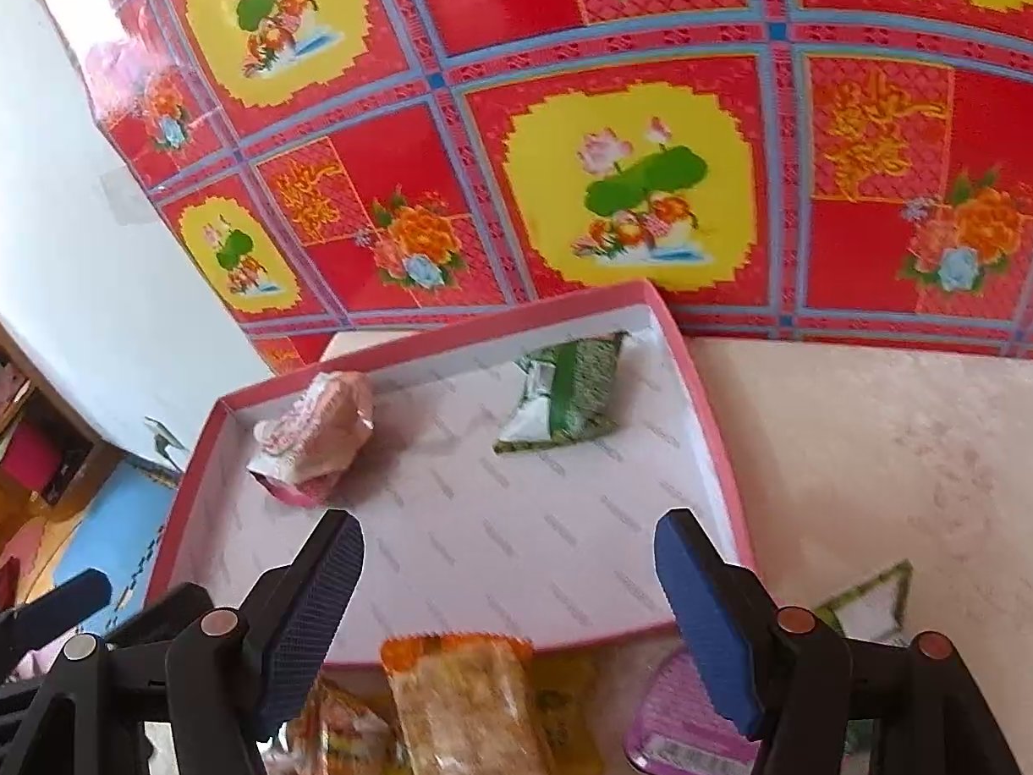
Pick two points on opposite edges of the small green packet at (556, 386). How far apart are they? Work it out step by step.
Physical size ≈ 4.5 cm
Edge pixels: (550, 347), (567, 444)
Apparent size = √((567 - 550)² + (444 - 347)²) = 98 px
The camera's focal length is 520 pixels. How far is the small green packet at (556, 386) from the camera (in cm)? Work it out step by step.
Depth = focal length · physical size / apparent size = 520 · 4.5 / 98 = 23.9 cm
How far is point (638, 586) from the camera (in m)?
0.18
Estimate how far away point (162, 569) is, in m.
0.22
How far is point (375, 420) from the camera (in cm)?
28.9
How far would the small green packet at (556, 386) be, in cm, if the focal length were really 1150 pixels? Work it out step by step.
Depth = focal length · physical size / apparent size = 1150 · 4.5 / 98 = 52.8 cm
